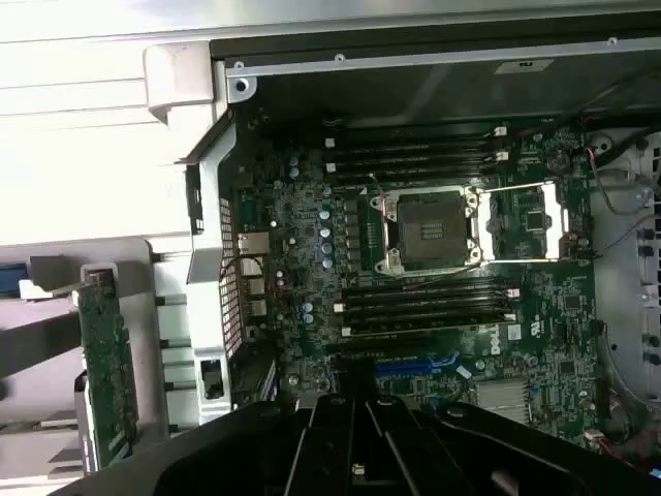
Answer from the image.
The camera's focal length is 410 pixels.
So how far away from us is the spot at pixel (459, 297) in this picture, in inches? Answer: 13.9 in.
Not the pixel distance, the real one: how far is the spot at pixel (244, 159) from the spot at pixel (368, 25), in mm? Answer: 192 mm.
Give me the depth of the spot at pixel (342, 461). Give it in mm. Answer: 78 mm.
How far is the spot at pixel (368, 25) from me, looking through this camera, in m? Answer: 0.360 m.
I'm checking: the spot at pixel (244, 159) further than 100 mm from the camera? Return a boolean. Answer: True
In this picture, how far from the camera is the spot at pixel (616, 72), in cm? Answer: 25.6 cm.
